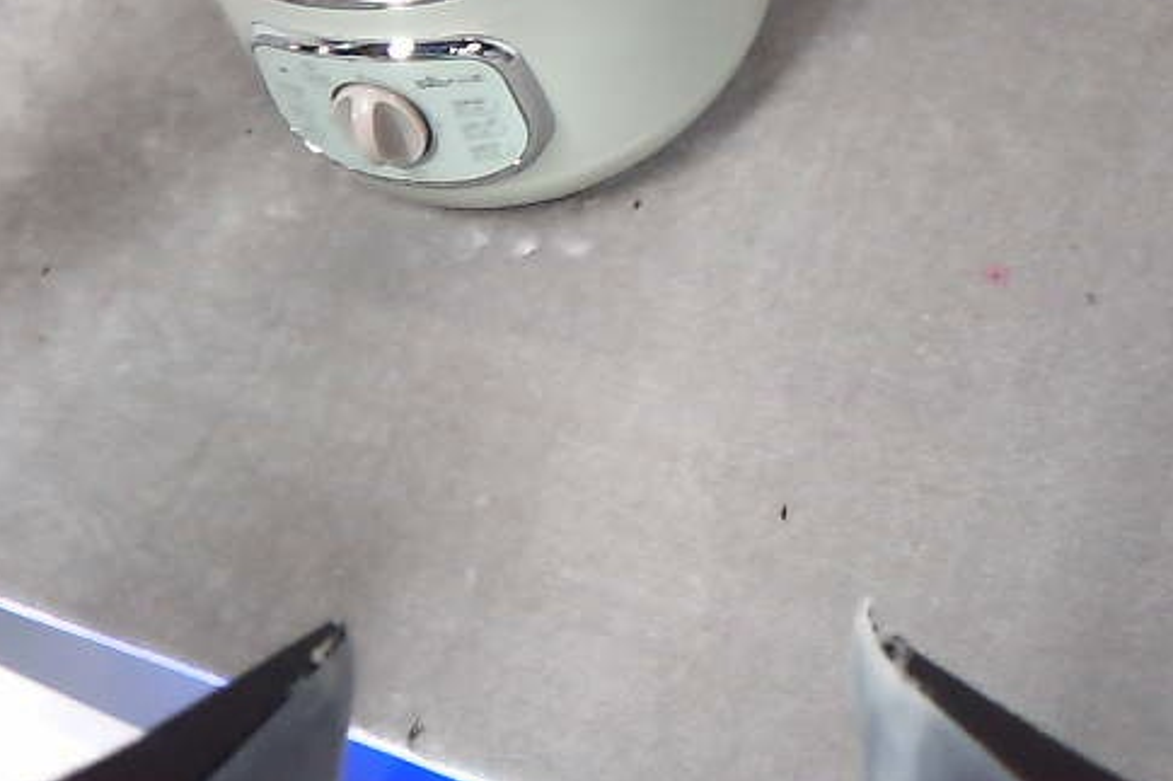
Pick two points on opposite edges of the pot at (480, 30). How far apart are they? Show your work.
Physical size ≈ 21.1 cm
Edge pixels: (240, 36), (755, 36)
Apparent size = 755 - 240 = 515 px
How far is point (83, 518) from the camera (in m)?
0.474
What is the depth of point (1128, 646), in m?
0.368
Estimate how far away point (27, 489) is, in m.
0.486
